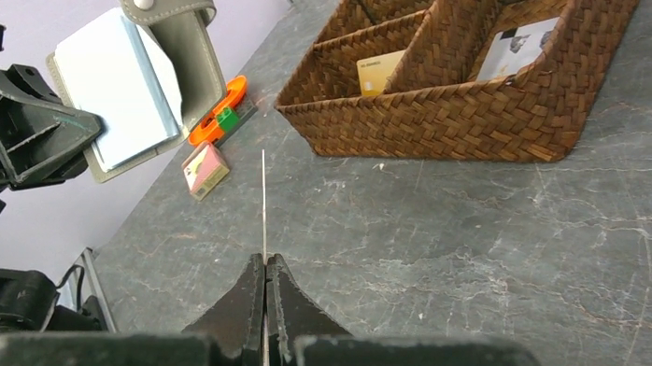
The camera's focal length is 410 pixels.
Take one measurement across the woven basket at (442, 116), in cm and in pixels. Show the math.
Actual size ≈ 27.1 cm
Opposite edges: (292, 76), (603, 76)
Size in pixels = 603 - 292 = 311 px
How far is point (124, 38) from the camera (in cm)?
27.4
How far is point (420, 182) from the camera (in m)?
0.340
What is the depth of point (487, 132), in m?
0.279
